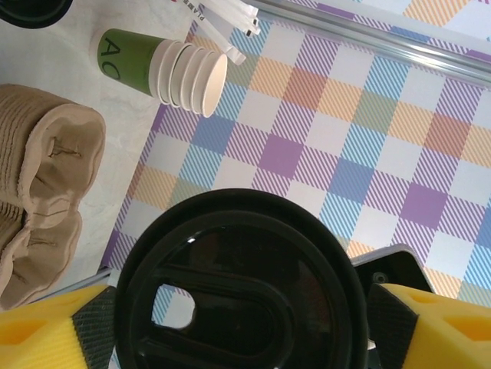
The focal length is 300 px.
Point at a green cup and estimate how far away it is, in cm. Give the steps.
Location: (128, 57)
Edge pixels: (122, 83), (135, 33)
Apparent size = sqrt((135 - 122)^2 + (83 - 33)^2) = 52 px
Physical size ≈ 6.7 cm
Depth = focal length * physical size / apparent size = 300 * 6.7 / 52 = 38.7 cm
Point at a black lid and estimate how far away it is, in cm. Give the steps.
Location: (271, 282)
Edge pixels: (120, 279), (357, 279)
Apparent size = 357 - 120 = 237 px
Physical size ≈ 7.7 cm
Depth = focal length * physical size / apparent size = 300 * 7.7 / 237 = 9.7 cm
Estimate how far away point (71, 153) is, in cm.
32.2
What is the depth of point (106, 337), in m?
0.085
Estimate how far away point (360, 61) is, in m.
0.733
